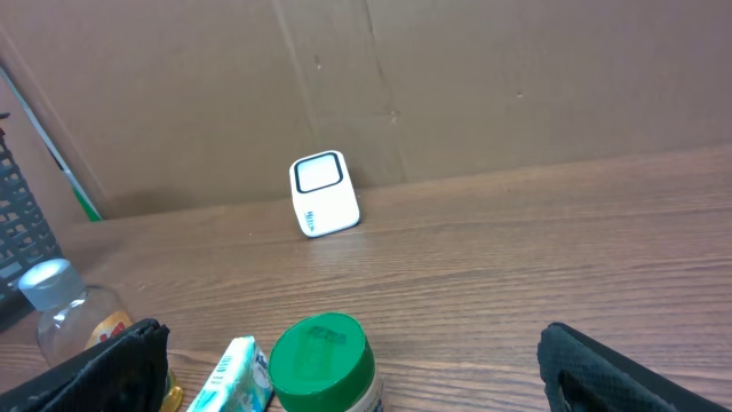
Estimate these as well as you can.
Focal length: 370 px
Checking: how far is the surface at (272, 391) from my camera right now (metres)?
0.313m
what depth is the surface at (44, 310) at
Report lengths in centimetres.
28.0cm
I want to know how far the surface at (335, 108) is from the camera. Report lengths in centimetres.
62.8cm
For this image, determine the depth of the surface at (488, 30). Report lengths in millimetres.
511mm
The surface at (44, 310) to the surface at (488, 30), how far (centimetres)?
57.6cm
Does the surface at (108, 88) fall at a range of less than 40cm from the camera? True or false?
false
